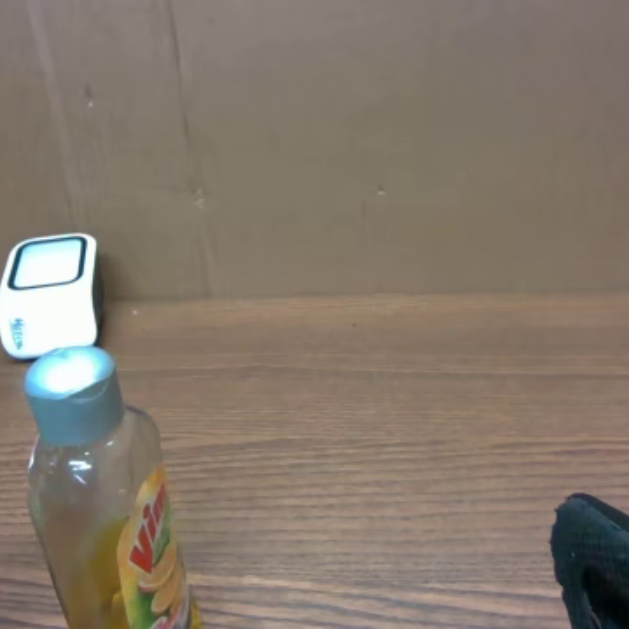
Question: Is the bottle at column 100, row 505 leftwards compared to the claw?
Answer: yes

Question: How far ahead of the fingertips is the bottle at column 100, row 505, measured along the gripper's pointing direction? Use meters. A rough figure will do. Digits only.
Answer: 0.08

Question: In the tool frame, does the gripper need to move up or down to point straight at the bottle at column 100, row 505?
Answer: down

